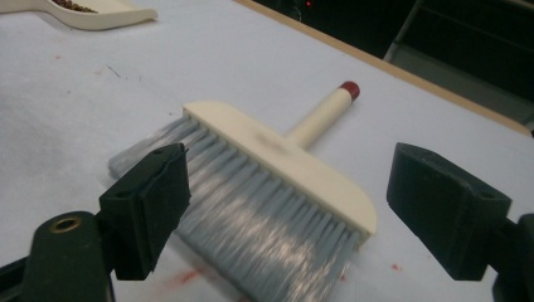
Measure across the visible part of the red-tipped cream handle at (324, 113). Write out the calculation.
Physical size ≈ 2.1 cm
Edges: (317, 106), (333, 122)
Size in pixels = √((333 - 317)² + (122 - 106)²) = 23 px
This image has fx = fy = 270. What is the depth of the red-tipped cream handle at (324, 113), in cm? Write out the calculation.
Distance = focal length × physical size / size in pixels = 270 × 2.1 / 23 = 24.7 cm
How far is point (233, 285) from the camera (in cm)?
14.0
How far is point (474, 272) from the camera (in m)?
0.069
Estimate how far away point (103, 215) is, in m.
0.065
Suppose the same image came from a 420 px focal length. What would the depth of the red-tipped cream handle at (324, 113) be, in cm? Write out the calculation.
Distance = focal length × physical size / size in pixels = 420 × 2.1 / 23 = 38.3 cm
